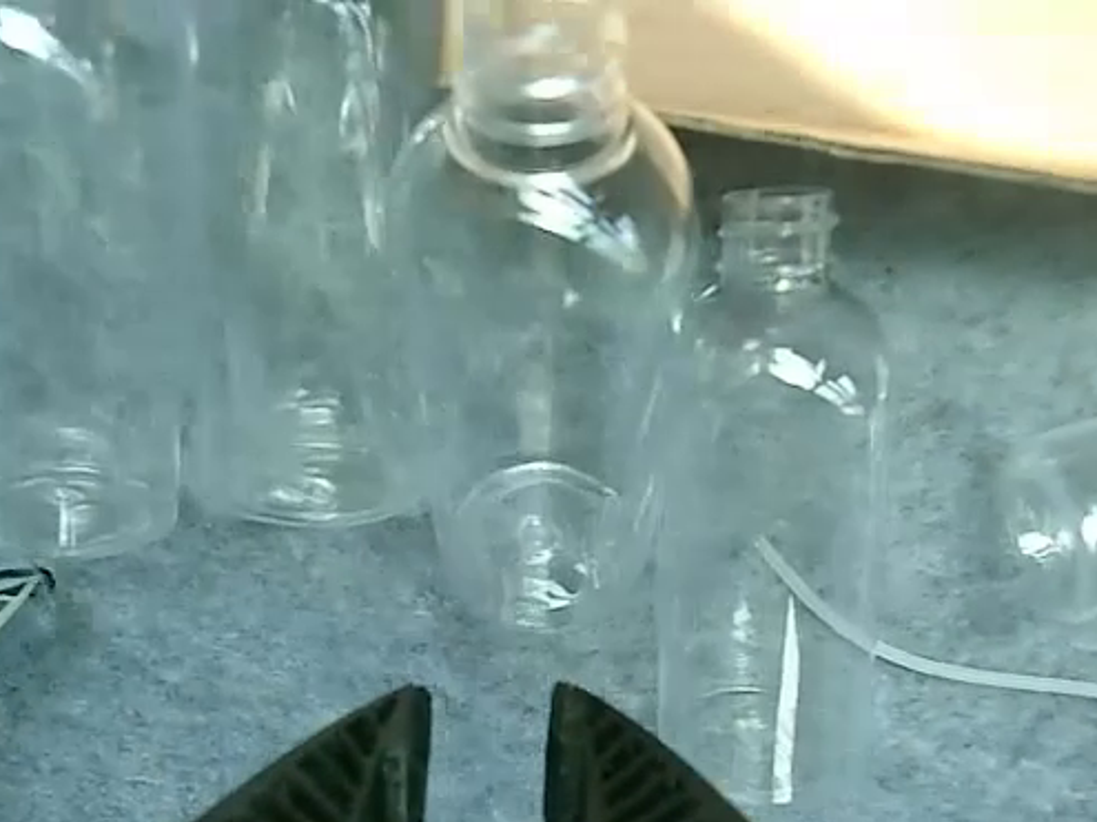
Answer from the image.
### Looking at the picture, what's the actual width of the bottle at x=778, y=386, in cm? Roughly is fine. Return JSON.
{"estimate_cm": 4}

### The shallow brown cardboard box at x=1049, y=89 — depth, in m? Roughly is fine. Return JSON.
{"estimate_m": 0.17}

